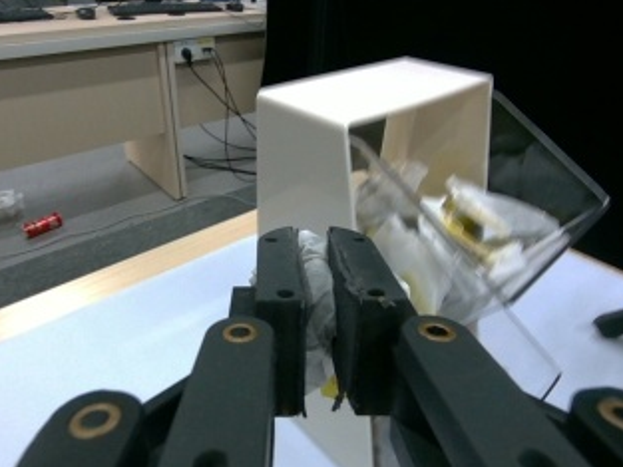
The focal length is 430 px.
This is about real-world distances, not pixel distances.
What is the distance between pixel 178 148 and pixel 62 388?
151.6cm

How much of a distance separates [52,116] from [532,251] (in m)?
1.565

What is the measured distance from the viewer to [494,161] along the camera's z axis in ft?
0.961

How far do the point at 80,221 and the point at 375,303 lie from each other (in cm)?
186.8

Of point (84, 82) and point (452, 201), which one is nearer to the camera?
point (452, 201)

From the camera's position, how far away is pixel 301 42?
4.857 feet

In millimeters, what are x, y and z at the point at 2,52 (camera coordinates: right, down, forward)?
(-906, -533, 1189)

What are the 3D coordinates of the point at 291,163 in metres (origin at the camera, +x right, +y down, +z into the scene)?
(-0.011, -0.037, 0.230)

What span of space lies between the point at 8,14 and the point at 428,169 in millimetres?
1657

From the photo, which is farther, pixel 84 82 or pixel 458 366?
pixel 84 82

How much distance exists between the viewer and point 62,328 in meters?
0.401

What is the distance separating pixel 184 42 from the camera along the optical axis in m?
1.539

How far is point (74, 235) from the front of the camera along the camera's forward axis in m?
1.606

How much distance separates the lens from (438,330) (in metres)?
0.075

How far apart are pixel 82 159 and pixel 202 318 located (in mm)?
2071

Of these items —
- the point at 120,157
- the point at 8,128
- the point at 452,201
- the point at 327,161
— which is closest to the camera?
the point at 327,161

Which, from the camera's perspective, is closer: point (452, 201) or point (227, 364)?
point (227, 364)

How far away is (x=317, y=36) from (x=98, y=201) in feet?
3.768

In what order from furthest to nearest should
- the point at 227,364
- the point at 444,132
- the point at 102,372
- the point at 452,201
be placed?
1. the point at 102,372
2. the point at 444,132
3. the point at 452,201
4. the point at 227,364

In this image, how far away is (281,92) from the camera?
23.0cm

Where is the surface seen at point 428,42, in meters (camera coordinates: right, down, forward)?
(0.296, -0.485, 1.119)

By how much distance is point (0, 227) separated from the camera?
1612 millimetres

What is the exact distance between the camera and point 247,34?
1.675 meters
